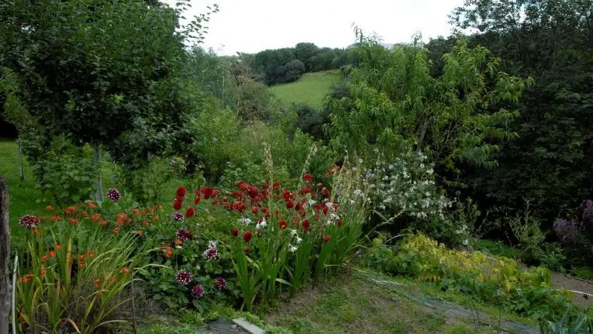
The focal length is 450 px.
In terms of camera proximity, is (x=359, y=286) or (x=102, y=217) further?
(x=359, y=286)

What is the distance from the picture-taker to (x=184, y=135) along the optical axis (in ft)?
18.5

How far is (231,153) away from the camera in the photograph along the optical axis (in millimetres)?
11180

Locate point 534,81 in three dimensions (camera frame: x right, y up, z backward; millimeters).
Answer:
(5760, 2069, -10969)

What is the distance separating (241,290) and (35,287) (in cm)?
147

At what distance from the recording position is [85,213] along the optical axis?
3.37 m

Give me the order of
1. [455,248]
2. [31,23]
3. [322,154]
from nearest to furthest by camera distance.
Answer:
[31,23] < [455,248] < [322,154]

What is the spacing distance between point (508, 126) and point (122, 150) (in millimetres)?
9345

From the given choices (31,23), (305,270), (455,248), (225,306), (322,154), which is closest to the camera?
(225,306)

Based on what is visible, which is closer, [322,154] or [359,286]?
[359,286]

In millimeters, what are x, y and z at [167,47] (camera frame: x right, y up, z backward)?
(-1571, 1462, -5543)

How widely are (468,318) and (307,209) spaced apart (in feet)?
5.99

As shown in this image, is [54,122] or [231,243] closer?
[231,243]

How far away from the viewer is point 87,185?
15.6 ft

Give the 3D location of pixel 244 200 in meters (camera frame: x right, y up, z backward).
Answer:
(-0.48, -0.31, -4.18)

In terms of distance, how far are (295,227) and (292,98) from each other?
20853 millimetres

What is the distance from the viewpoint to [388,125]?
26.2 ft

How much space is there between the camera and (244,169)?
896 cm

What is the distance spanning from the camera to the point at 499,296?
5102mm

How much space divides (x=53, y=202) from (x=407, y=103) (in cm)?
592

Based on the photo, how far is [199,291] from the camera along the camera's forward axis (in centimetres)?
331

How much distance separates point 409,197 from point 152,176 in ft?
13.6

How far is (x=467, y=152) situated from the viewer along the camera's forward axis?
841 centimetres
